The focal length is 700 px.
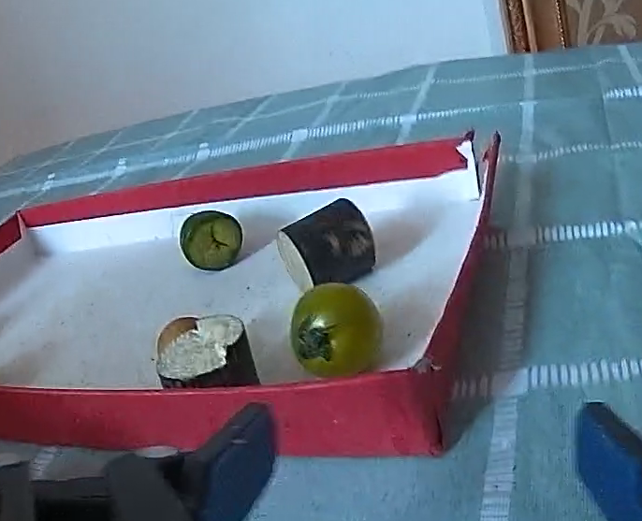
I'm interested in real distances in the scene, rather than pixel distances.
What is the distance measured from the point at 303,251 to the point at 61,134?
79.4cm

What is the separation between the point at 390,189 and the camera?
0.362 meters

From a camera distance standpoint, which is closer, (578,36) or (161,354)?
(161,354)

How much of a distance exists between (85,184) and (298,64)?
41.6cm

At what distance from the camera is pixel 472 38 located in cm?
89.7

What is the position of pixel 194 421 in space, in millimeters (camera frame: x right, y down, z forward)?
(-41, 51, 218)

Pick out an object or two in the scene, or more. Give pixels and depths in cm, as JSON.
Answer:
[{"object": "dark chunk", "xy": [210, 354], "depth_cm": 23.4}, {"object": "shallow red box", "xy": [341, 422], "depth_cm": 20.3}, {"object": "green tomato", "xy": [336, 330], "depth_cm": 23.3}]

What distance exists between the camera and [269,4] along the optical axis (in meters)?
0.884

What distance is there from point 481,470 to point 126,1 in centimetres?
86.5

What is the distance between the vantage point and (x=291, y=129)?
56.2 centimetres

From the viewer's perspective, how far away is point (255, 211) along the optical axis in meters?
0.389

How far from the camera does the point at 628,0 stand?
783mm

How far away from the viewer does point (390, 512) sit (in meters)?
0.189

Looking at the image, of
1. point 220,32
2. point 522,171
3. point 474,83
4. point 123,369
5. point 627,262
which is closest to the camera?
point 627,262

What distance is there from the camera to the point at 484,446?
200mm

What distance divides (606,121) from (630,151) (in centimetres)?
5.9

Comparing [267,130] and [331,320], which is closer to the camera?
[331,320]

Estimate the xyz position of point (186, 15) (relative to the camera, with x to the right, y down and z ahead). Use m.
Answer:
(-0.188, -0.326, 0.893)
